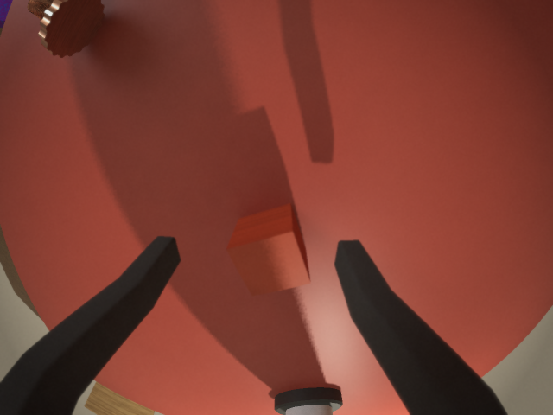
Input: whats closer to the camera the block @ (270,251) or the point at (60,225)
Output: block @ (270,251)
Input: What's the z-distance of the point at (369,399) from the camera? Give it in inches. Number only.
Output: 9
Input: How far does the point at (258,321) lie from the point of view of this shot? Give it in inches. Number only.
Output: 6
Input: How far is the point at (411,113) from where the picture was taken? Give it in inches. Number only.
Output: 3
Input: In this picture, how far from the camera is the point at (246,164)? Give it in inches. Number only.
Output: 4
